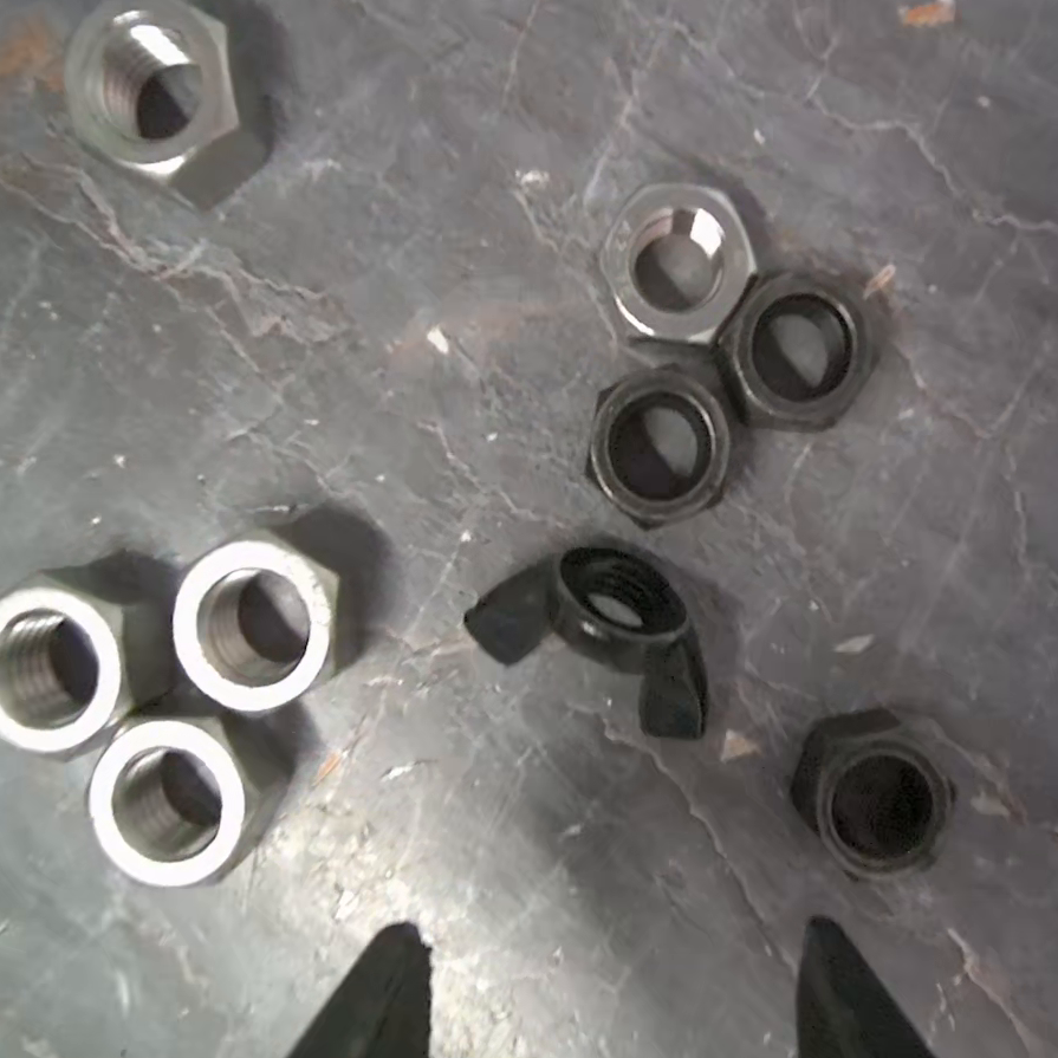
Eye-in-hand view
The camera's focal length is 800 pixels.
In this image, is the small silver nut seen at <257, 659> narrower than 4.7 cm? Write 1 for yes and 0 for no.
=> 1
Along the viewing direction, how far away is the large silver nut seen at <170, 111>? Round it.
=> about 12 cm
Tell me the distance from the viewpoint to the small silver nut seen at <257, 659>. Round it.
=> about 12 cm
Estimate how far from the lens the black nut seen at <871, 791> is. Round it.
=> about 12 cm
